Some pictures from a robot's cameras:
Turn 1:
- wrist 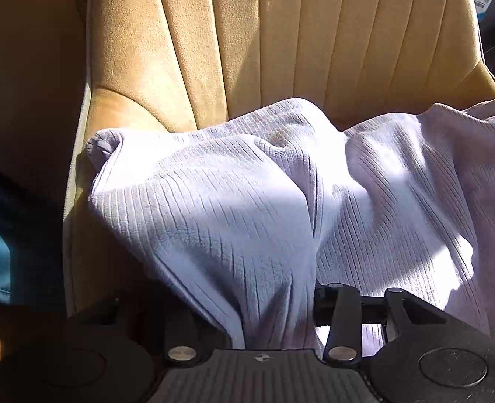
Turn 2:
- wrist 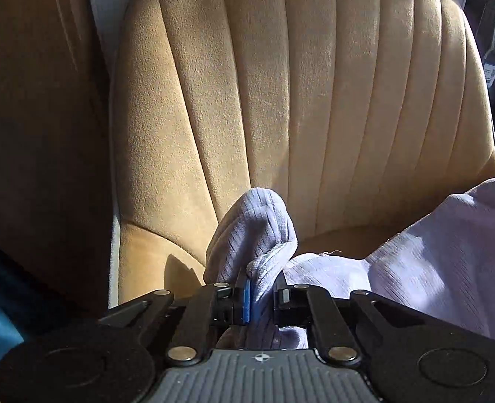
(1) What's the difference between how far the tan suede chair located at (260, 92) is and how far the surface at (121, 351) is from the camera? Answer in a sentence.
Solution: Behind the surface at (121, 351), at a greater camera distance, sits the tan suede chair located at (260, 92), by 8.1 inches.
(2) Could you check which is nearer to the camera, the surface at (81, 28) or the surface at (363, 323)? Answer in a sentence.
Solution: Of the surface at (81, 28) and the surface at (363, 323), the lower depth value goes to the surface at (363, 323).
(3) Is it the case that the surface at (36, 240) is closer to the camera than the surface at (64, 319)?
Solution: Yes
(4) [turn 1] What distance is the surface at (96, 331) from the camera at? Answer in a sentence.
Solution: The surface at (96, 331) appears at a camera distance of 2.5 inches.
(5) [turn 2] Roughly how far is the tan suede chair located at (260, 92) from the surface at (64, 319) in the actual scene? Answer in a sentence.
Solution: The tan suede chair located at (260, 92) and the surface at (64, 319) are 22.6 inches apart.
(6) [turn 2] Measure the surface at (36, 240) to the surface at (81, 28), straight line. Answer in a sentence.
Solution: A string stretched from the surface at (36, 240) to the surface at (81, 28) would measure 12.8 inches.
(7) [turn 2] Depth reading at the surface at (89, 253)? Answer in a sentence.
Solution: In camera coordinates, the surface at (89, 253) has a depth of 15.5 inches.
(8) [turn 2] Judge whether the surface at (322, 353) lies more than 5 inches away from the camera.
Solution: No
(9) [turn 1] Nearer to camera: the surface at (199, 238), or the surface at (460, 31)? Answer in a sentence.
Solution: The nearer to the camera, of the surface at (199, 238) and the surface at (460, 31), is the surface at (199, 238).
